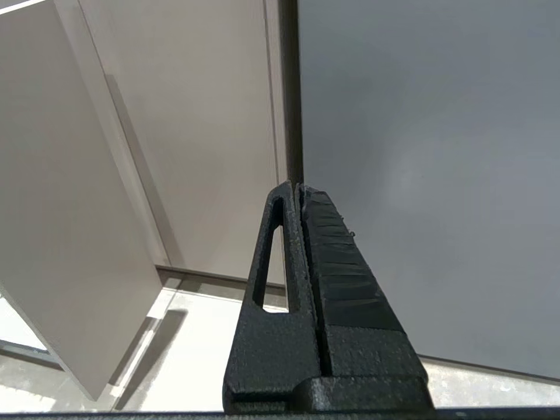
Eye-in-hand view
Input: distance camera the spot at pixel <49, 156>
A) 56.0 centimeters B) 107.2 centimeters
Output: A)
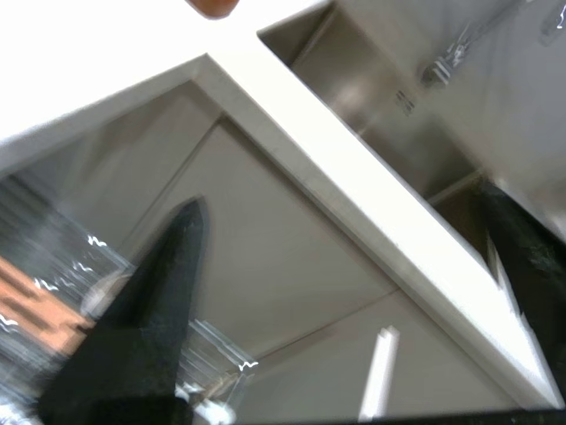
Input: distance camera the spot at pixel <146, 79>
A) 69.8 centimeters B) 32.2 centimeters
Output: B)
